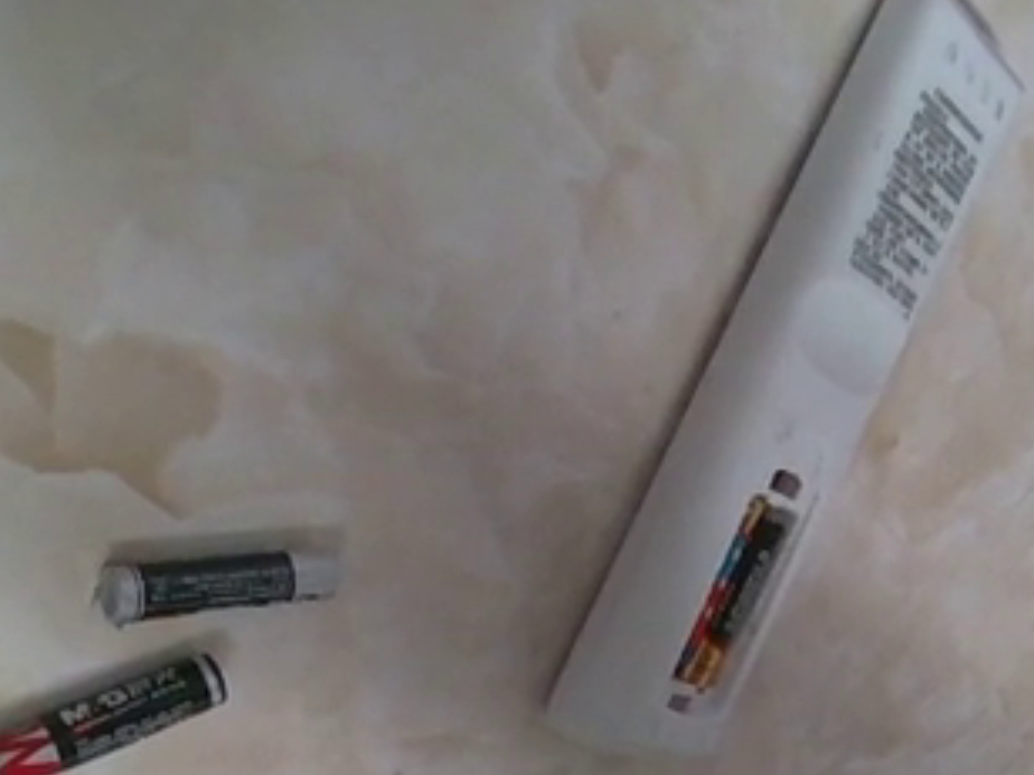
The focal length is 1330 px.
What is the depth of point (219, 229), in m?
0.208
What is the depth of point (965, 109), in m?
0.293
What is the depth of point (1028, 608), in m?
0.460
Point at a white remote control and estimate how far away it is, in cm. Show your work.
Position in the image: (820, 384)
Edge pixels: (618, 748), (969, 5)
Span in the image = √((969 - 618)² + (748 - 5)²) = 822 px
True span ≈ 18.0 cm
Depth = focal length · true span / span in the image = 1330 · 18.0 / 822 = 29.1 cm
